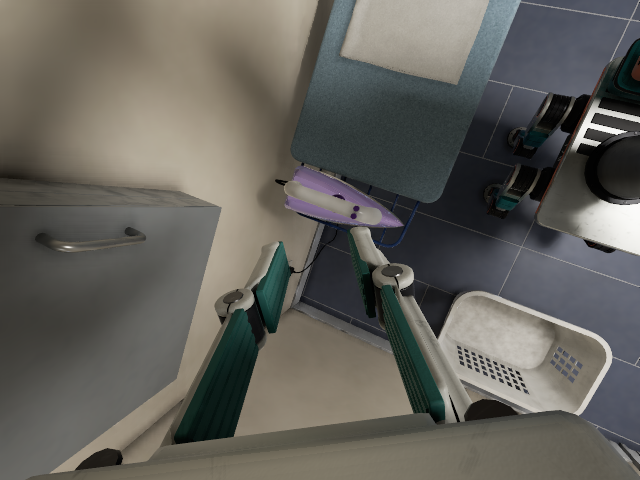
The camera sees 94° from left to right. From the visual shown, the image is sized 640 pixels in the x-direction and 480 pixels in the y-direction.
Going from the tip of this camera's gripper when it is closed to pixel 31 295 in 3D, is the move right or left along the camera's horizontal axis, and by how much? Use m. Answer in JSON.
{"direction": "left", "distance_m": 0.275}

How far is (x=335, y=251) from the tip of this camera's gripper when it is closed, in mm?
1481

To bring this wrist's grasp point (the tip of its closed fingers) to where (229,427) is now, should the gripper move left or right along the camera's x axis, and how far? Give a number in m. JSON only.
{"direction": "left", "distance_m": 0.027}

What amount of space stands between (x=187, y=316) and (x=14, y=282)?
302mm

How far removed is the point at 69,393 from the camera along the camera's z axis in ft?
1.209

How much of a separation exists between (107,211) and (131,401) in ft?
1.127

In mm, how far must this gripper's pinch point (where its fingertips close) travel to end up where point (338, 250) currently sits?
1476

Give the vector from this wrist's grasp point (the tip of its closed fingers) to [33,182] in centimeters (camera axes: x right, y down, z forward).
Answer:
(-30.9, -7.7, 15.3)

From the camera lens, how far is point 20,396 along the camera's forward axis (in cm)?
31.2

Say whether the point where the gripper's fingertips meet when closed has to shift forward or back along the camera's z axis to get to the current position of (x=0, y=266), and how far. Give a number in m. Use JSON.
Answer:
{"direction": "forward", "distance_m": 0.083}

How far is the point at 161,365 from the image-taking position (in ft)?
1.741

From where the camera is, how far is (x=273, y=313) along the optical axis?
140mm

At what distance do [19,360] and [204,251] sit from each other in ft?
0.877

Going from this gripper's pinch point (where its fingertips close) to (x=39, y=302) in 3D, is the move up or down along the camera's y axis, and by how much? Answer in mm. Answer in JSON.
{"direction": "down", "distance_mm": 47}

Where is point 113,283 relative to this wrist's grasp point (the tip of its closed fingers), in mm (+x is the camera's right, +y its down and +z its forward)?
(-254, 39, 198)

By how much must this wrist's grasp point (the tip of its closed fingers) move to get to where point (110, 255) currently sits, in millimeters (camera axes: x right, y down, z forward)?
(-245, 3, 180)

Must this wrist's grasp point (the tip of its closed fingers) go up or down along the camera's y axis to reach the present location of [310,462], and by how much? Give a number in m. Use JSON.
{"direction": "down", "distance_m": 0.018}

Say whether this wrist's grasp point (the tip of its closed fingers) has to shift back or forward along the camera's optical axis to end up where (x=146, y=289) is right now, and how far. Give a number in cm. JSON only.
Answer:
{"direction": "forward", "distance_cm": 25.6}

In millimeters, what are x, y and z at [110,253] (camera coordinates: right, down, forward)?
(-245, 16, 351)

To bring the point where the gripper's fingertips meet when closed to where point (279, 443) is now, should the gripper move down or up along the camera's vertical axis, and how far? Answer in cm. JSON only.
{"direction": "down", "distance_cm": 2.2}
